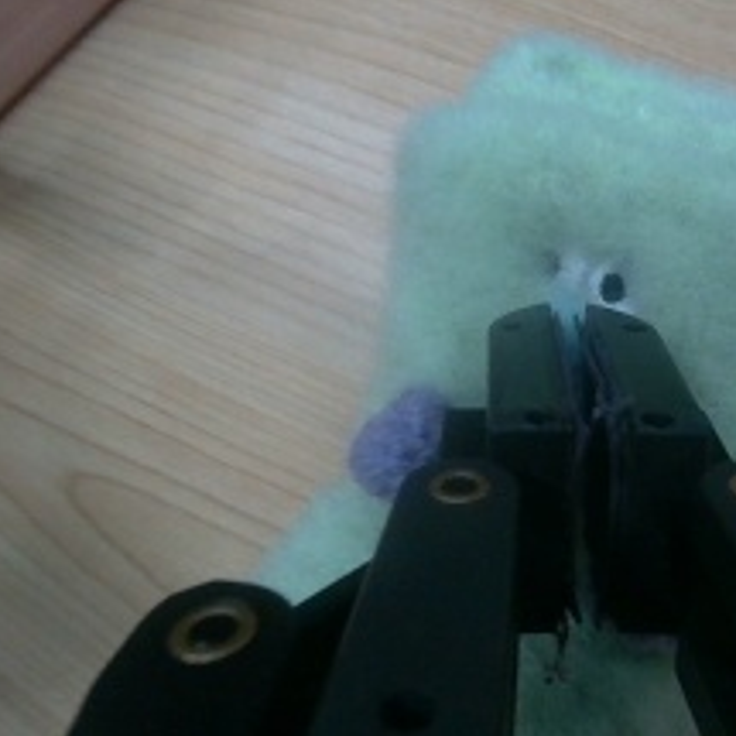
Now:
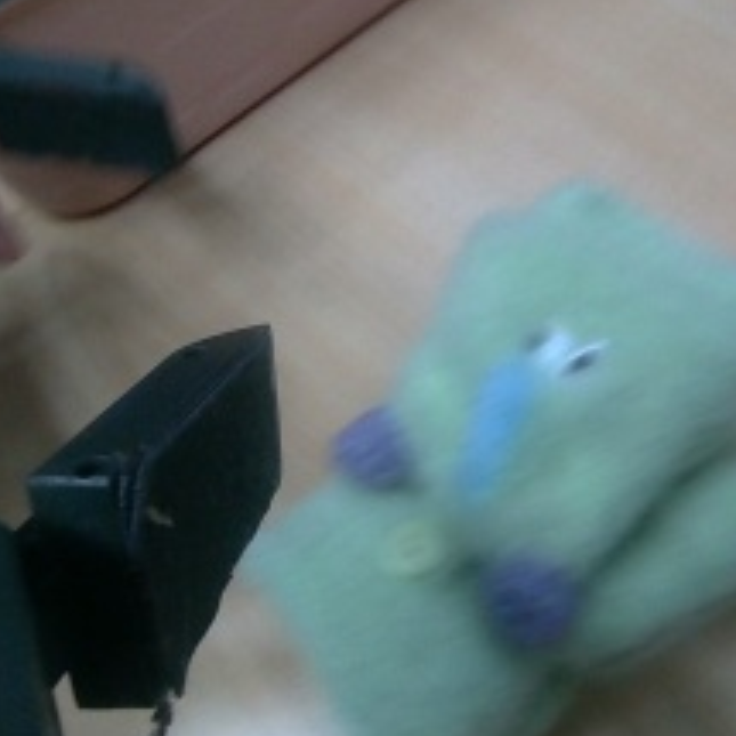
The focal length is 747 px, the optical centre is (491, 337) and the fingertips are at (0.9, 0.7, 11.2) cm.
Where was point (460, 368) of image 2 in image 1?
[468, 318]
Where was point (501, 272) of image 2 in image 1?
[474, 177]
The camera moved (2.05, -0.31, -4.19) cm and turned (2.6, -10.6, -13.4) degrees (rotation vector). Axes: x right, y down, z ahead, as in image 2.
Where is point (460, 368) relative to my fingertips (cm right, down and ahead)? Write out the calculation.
In image 1: (468, 318)
Lens distortion: small
Without the rotation = (468, 318) rotated by (-2.6, 10.6, 13.4) degrees = (607, 363)
Disparity in x = 607 - 460 = 147 px
Pixels from centre = 607 - 491 = 116 px
Depth = (focal length × move right - pixels from centre × move ahead) / disparity = (747 × 2.05 - 116 × (-4.19)) / 147 = (1531.35 - (-486.04)) / 147 = 2017.39 / 147 = 13.7 cm
Right of the camera = (x - centre x) × depth / focal length = (460 - 491) × 13.7 / 747 = -0.6 cm
Down from the camera = (y - centre y) × depth / focal length = (368 - 337) × 13.7 / 747 = 0.6 cm
From the fingertips = (right, down, depth) - fingertips = (-0.6, 0.6, 13.7) - (0.9, 0.7, 11.2) = (-1.5, -0.1, 2.5) cm
Is that point where the fingertips would close? no
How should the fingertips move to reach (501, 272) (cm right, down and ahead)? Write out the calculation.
In image 1: (474, 177)
Lens distortion: small
Without the rotation = (474, 177) rotated by (-2.6, 10.6, 13.4) degrees = (646, 226)
Disparity in x = 646 - 501 = 145 px
Pixels from centre = 646 - 491 = 155 px
Depth = (focal length × move right - pixels from centre × move ahead) / disparity = (747 × 2.05 - 155 × (-4.19)) / 145 = (1531.35 - (-649.45)) / 145 = 2180.8 / 145 = 15.0 cm
Right of the camera = (x - centre x) × depth / focal length = (501 - 491) × 15.0 / 747 = 0.2 cm
Down from the camera = (y - centre y) × depth / focal length = (272 - 337) × 15.0 / 747 = -1.3 cm
From the fingertips = (right, down, depth) - fingertips = (0.2, -1.3, 15.0) - (0.9, 0.7, 11.2) = (-0.7, -2.0, 3.8) cm
Is that point where the fingertips would close? no
